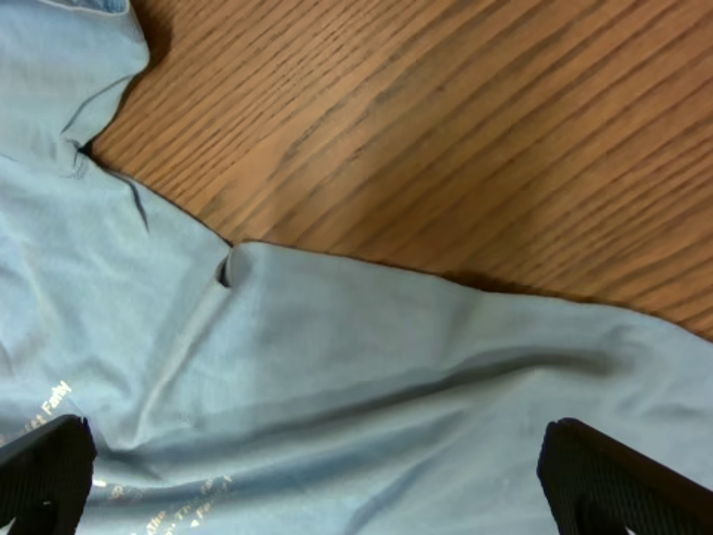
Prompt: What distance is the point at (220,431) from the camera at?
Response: 9.3 inches.

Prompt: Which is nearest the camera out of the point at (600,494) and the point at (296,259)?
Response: The point at (600,494).

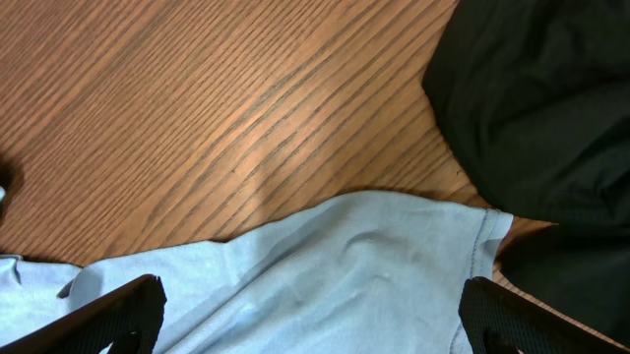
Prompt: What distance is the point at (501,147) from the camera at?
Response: 7.3 inches.

